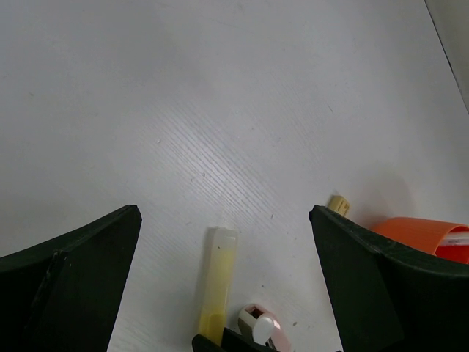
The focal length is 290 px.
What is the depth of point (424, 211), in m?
0.459
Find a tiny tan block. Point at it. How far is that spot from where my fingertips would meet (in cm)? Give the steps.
Where the fingertips would meet: pixel (225, 211), depth ≈ 14.9 cm
Tiny tan block: pixel (339, 204), depth ≈ 33.6 cm
Ahead = object depth − fingertip depth = 33.6 − 14.9 = 18.7 cm
Right of the fingertips ≈ 12.7 cm
Down from the fingertips ≈ 1.3 cm
Total distance = √(ahead² + right² + down²) = √(18.7² + 12.7² + 1.3²) = 22.6 cm
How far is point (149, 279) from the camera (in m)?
0.238
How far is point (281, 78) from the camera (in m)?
0.299
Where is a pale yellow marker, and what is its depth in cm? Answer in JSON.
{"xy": [212, 322], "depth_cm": 26.4}
